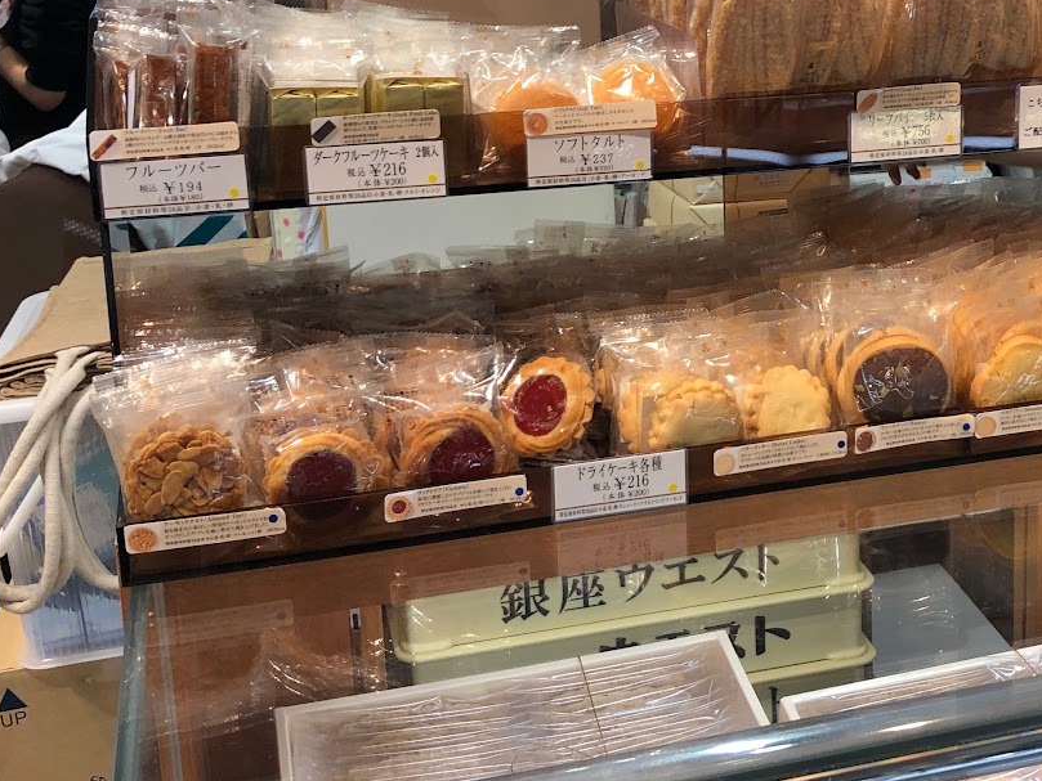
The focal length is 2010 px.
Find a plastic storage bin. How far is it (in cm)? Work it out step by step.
Position in the image: (95, 514)
Endpoints: (13, 315), (88, 658)
Size in the image = sqrt((88 - 13)^2 + (658 - 315)^2) = 351 px
True size: about 34.7 cm
Depth = focal length * true size / size in the image = 2010 * 34.7 / 351 = 198.7 cm
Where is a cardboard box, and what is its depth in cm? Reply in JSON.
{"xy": [48, 768], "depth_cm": 200.5}
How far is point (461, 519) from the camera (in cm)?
164.1
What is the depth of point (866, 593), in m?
1.61
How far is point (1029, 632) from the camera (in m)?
1.58
